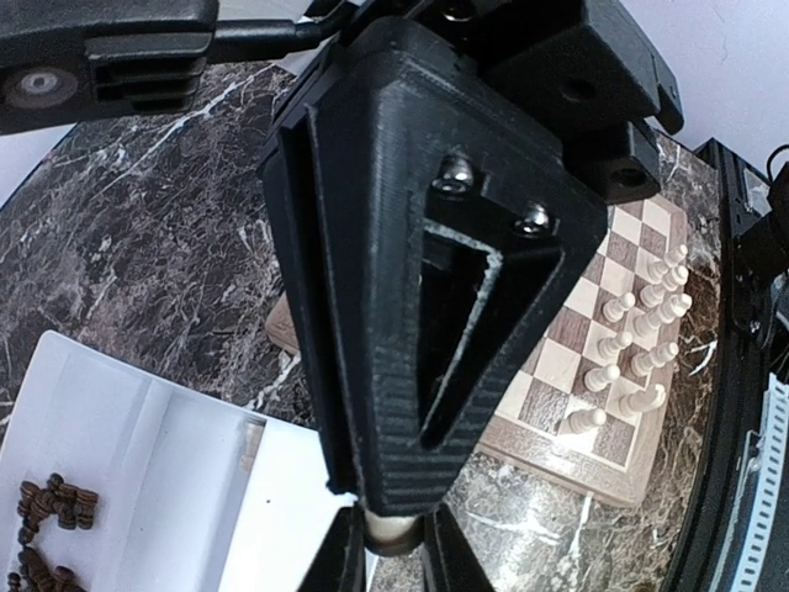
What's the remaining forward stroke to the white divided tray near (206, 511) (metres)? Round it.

0.09m.

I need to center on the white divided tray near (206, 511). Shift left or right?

Left.

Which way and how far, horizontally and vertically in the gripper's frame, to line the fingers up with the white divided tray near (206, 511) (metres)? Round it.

0.12m to the left / 0.13m down.

